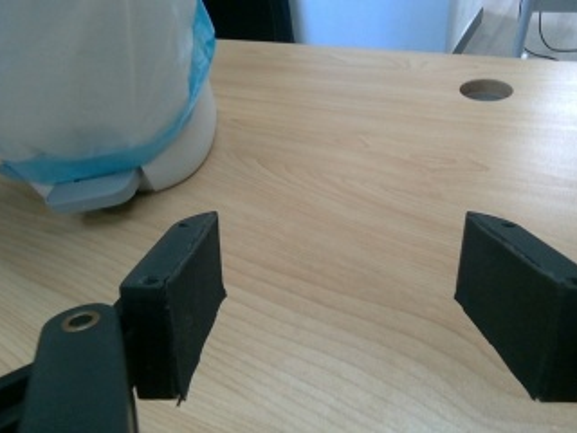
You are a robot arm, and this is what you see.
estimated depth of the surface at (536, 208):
25.7 centimeters
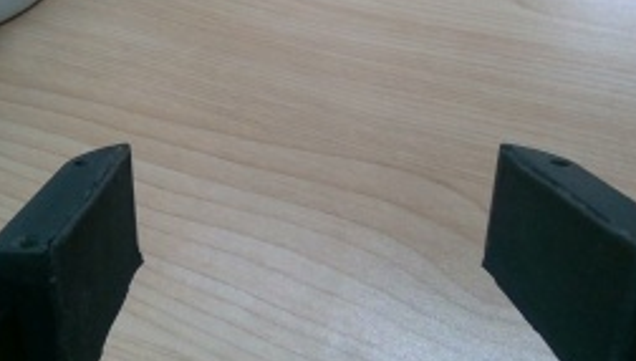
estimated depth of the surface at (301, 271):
17.7 centimeters
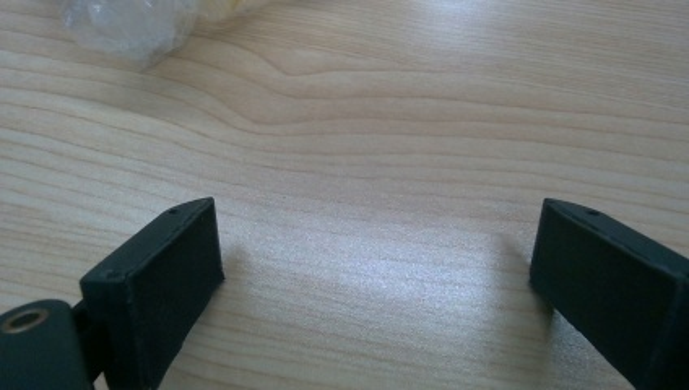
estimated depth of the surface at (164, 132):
12.2 centimeters
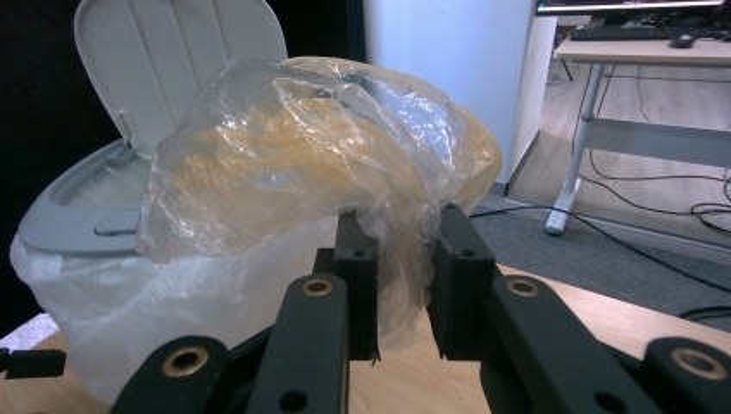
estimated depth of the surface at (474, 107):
167.9 centimeters
